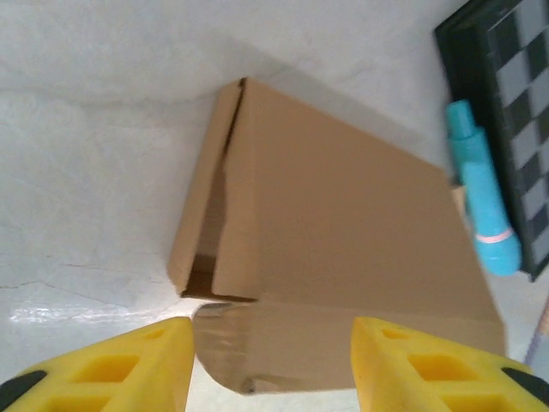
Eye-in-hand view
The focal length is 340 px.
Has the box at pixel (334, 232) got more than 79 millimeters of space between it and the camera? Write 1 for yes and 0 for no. 1
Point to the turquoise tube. (485, 201)
